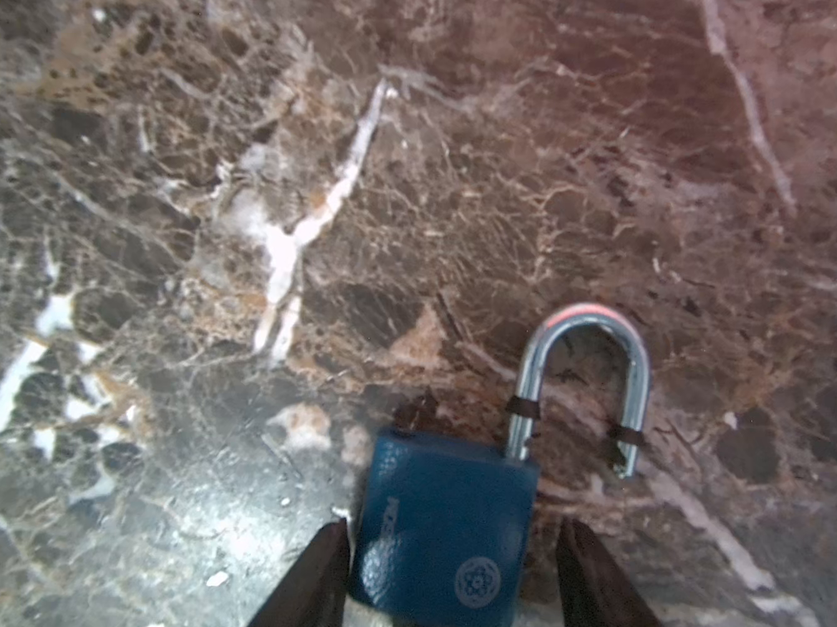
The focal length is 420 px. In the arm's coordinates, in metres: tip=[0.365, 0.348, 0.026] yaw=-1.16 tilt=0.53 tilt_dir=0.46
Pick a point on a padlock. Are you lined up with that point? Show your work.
Padlock: pixel (449, 498)
Going straight down, the gripper lands at: (445, 546)
Error right in the picture ≈ 0.002 m
Error up in the picture ≈ 0.011 m
Picture right, in the arm's axes = (cos(yaw), sin(yaw)) = (cos(-1.16), sin(-1.16)) = (0.399, -0.917)
Picture up, in the arm's axes = (-sin(yaw), cos(yaw)) = (0.917, 0.399)
Move = error right × picture right + error up × picture up = 0.002 × (0.399, -0.917) + 0.011 × (0.917, 0.399) = (0.011, 0.003) m
New position = tip + move = (0.365, 0.348) + (0.011, 0.003) = (0.376, 0.351) m
Distance to move = √(0.011² + 0.003²) = 0.011 m
Lined up (within 0.02 m)? 0.011 < 0.02, so yes
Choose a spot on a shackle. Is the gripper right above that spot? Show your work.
Shackle: pixel (586, 314)
Going straight down, the gripper lands at: (445, 546)
Error right in the picture ≈ 0.034 m
Error up in the picture ≈ 0.048 m
Picture right, in the arm's axes = (cos(yaw), sin(yaw)) = (cos(-1.16), sin(-1.16)) = (0.399, -0.917)
Picture up, in the arm's axes = (-sin(yaw), cos(yaw)) = (0.917, 0.399)
Move = error right × picture right + error up × picture up = 0.034 × (0.399, -0.917) + 0.048 × (0.917, 0.399) = (0.058, -0.012) m
New position = tip + move = (0.365, 0.348) + (0.058, -0.012) = (0.423, 0.336) m
Distance to move = √(0.058² + (-0.012)²) = 0.059 m
Lined up (within 0.02 m)? 0.059 ≥ 0.02, so no
